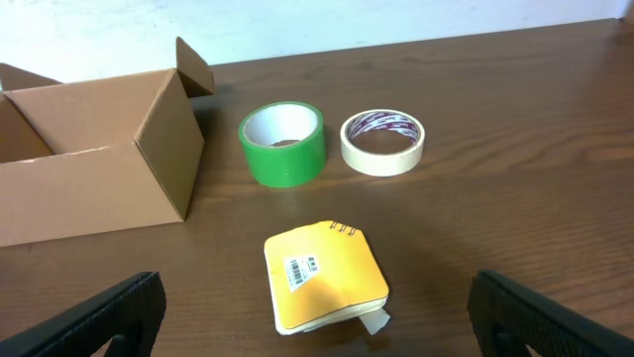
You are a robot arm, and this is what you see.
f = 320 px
Taking 60 centimeters as the threshold, is the notepad at (322, 278) beyond it from the camera?
No
Which is closer to the camera if you compare point (355, 28) and point (604, 124)?
Point (604, 124)
How far into the scene is point (176, 92), counting from the camera? In cm, please.
34 centimeters
Please identify which of point (64, 170) and point (413, 115) is nearest the camera.
Point (64, 170)
i need the depth for point (63, 211)
In cm, please.
28 centimeters
Is point (124, 59) out past 35 centimeters from the camera?
Yes
